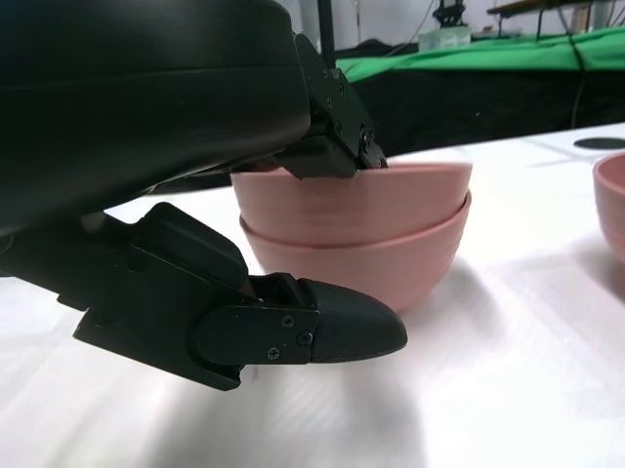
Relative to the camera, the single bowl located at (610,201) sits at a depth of 179 millimeters.
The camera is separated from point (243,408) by 163 millimeters.
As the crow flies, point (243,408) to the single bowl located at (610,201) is 191 millimeters.
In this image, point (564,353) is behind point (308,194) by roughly 24 millimeters.
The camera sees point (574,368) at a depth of 159 millimeters.
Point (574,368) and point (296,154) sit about 144 millimeters from each other.
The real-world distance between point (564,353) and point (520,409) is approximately 41 millimeters.
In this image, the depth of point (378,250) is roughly 151 millimeters.
